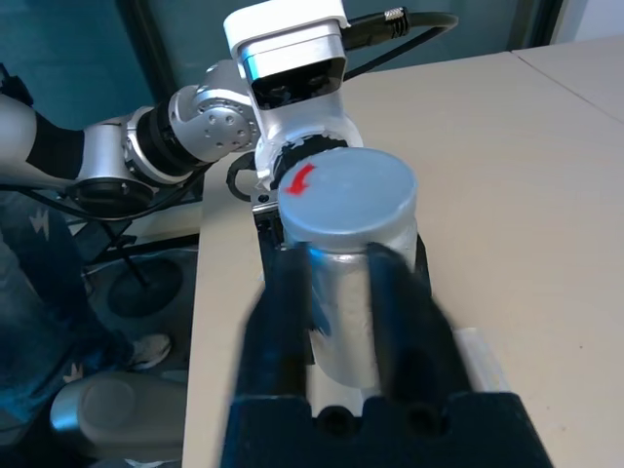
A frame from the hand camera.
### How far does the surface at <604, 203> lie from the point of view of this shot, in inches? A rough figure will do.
It's roughly 16 inches from the lens.

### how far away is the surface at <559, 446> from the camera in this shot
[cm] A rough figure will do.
25 centimeters from the camera.

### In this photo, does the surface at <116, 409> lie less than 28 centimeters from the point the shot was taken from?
no

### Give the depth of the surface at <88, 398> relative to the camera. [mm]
Looks like 459 millimeters.

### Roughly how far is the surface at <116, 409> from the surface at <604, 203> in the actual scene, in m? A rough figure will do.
Looks like 0.61 meters.

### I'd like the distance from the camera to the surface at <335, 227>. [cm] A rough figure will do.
That's 13 centimeters.

